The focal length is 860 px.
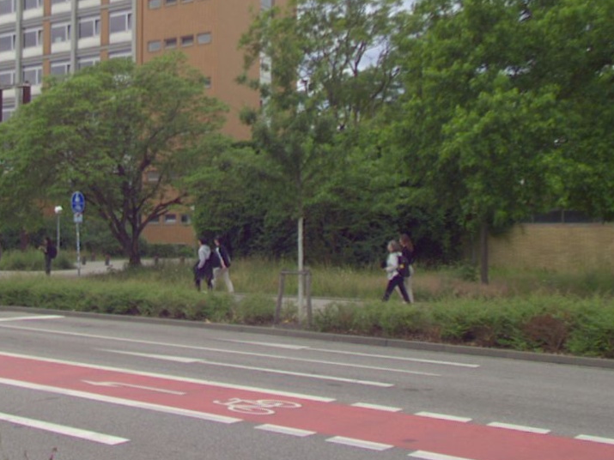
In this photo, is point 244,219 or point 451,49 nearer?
point 451,49

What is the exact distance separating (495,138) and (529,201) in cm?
278

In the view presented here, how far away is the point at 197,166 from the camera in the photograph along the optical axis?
2931cm

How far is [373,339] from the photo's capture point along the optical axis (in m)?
16.1

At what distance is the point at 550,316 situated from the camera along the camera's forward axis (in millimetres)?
15311

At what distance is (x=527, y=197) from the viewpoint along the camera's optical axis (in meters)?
22.0

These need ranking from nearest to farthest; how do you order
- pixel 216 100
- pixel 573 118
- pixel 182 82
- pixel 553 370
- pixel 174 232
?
1. pixel 553 370
2. pixel 573 118
3. pixel 182 82
4. pixel 216 100
5. pixel 174 232

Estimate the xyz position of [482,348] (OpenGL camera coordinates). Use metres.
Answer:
(2.73, -1.88, -15.18)

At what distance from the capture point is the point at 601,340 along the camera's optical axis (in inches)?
575

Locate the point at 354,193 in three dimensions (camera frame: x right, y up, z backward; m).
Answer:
(1.55, 1.29, -32.18)

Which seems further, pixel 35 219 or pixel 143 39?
pixel 143 39

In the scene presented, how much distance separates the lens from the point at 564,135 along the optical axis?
23114mm

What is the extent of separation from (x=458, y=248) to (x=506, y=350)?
20.7 m

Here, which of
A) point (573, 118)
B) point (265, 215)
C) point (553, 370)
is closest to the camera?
point (553, 370)

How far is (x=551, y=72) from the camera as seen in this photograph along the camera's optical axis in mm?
23610

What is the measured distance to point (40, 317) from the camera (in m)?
19.1

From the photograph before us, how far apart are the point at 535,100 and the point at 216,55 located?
47.1m

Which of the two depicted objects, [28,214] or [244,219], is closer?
[28,214]

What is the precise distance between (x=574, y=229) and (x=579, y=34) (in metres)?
14.5

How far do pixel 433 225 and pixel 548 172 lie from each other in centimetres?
1512

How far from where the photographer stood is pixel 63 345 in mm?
13614

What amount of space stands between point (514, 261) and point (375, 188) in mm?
5795

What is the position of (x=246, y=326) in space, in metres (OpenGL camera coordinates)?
(-1.23, -1.86, -17.27)
